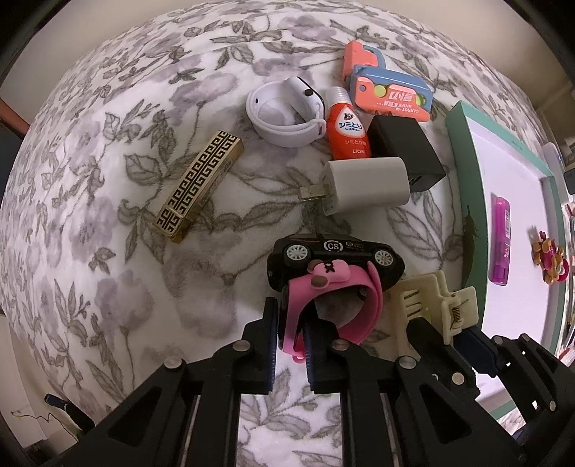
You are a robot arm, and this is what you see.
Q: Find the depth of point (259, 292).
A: Approximately 13.3 centimetres.
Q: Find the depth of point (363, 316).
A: Approximately 11.3 centimetres.
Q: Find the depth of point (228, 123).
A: Approximately 15.0 centimetres.
